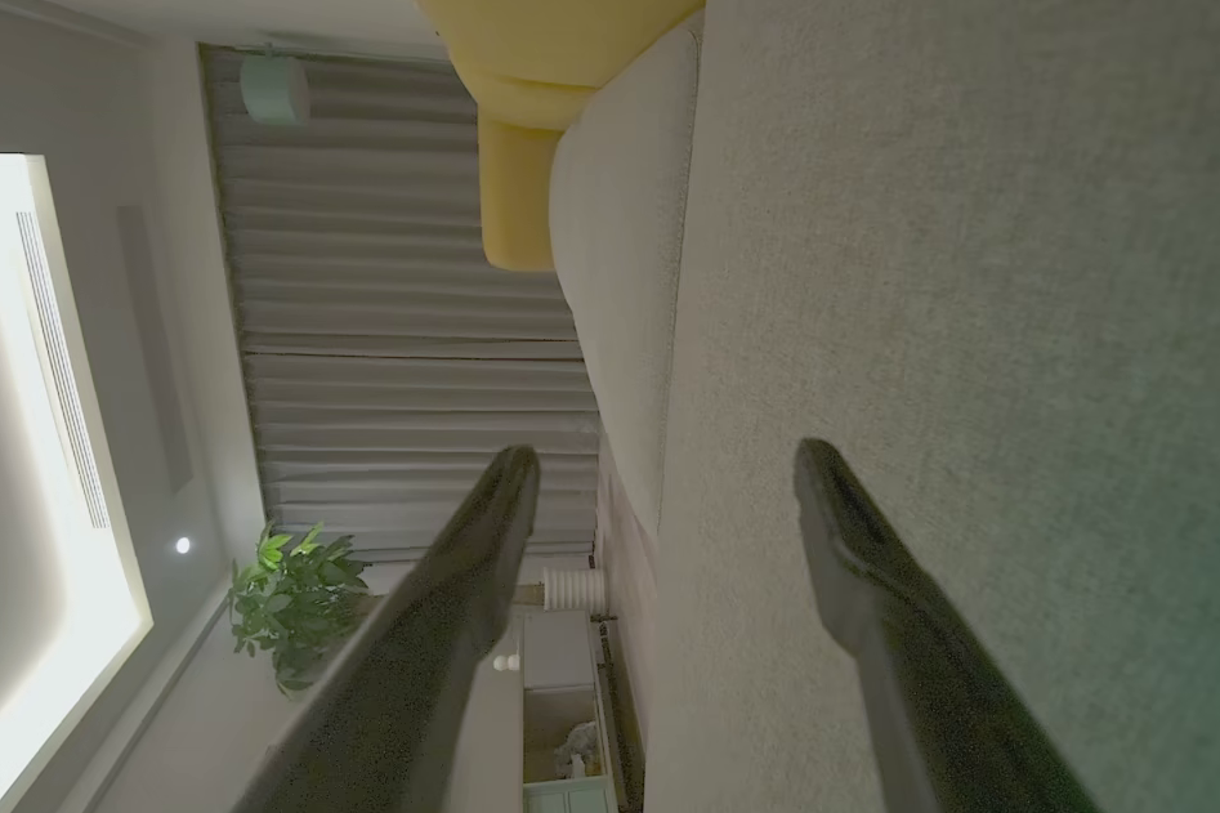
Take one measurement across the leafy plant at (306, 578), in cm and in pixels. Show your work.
Real span ≈ 71.7 cm
Opposite edges: (248, 653), (341, 536)
Span in the image = √((341 − 248)² + (653 − 536)²) = 149 px
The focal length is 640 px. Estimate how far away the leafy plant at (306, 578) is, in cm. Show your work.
Depth = focal length × real span / span in the image = 640 × 71.7 / 149 = 308.0 cm
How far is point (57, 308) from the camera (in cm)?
247.4
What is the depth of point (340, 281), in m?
3.444
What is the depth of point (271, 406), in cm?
360.4
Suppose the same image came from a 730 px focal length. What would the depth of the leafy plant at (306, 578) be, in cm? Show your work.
Depth = focal length × real span / span in the image = 730 × 71.7 / 149 = 351.3 cm
